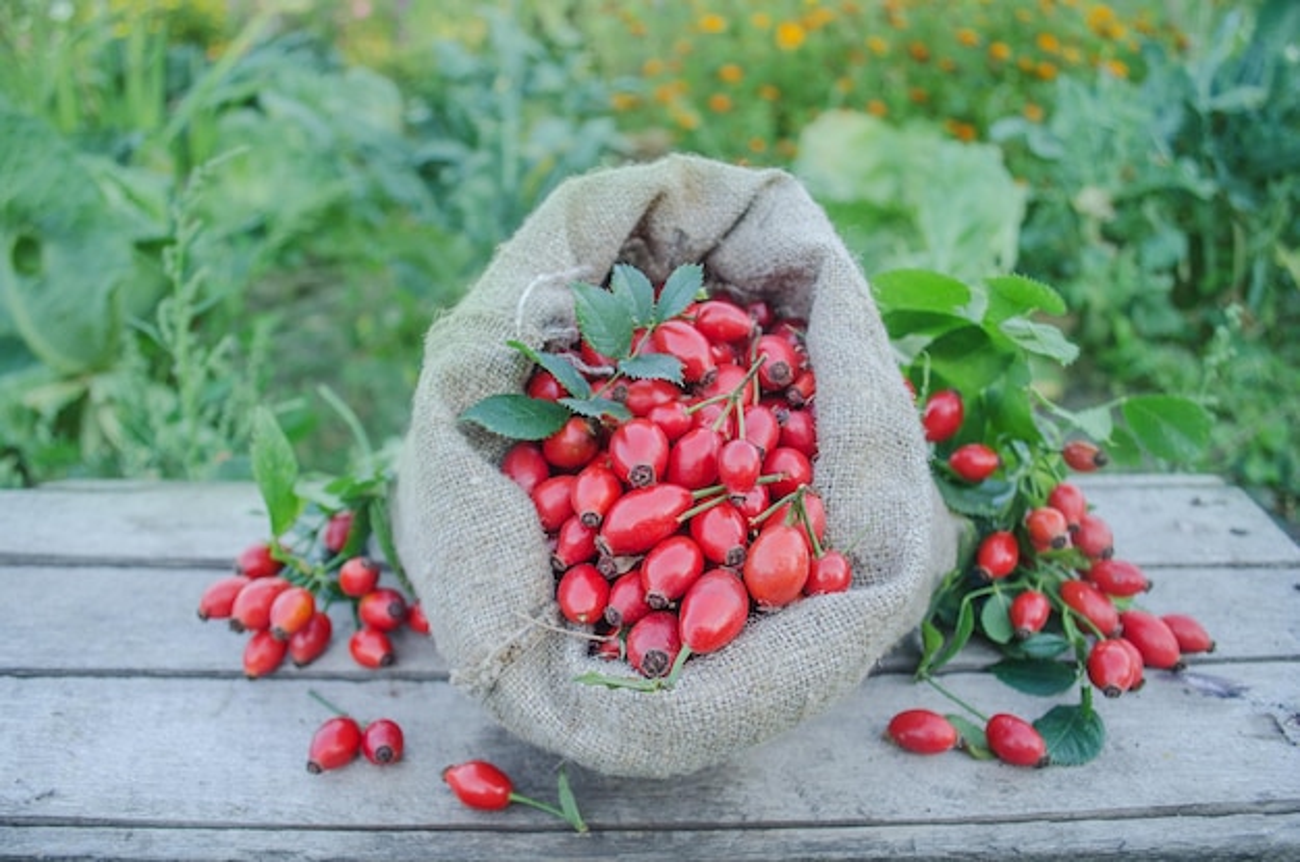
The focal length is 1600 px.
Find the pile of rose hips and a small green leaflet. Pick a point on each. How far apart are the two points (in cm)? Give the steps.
Pile of rose hips: pixel (684, 487), depth: about 40.4 cm
Small green leaflet: pixel (275, 472), depth: about 48.0 cm
Difference in the image plane: about 12.1 cm
Depth difference = 48.0 - 40.4 = 7.6 cm
Distance = sqrt(difference in the image plane^2 + depth difference^2) = sqrt(12.1^2 + 7.6^2) = 14.3 cm
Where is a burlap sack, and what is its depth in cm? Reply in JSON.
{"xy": [507, 539], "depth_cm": 40.8}
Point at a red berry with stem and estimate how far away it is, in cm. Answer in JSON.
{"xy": [713, 611], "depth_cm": 38.4}
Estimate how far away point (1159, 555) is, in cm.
53.6
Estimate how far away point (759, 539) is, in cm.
39.4
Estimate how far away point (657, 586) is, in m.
0.389
